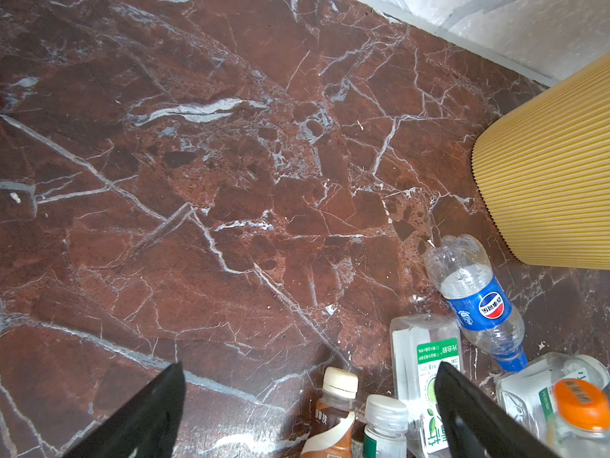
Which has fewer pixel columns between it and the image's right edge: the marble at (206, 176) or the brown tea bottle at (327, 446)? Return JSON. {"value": "the brown tea bottle"}
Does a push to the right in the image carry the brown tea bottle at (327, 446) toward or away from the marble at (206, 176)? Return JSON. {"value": "away from"}
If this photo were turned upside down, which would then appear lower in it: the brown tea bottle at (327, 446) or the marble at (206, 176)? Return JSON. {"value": "the marble"}
